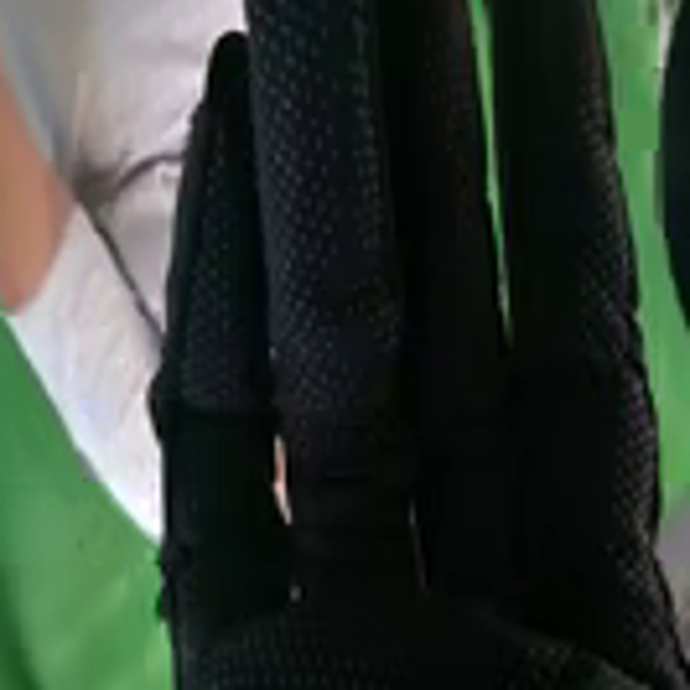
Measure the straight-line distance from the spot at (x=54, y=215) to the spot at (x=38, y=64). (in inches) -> ~3.2 in
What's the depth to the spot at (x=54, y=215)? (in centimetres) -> ~59.5 cm
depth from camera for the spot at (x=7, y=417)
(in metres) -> ~1.266 m
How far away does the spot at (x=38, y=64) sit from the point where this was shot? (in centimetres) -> ~59.3 cm
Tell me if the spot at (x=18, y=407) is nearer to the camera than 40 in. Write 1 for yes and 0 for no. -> 0
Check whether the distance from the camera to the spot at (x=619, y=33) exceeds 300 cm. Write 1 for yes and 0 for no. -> 0
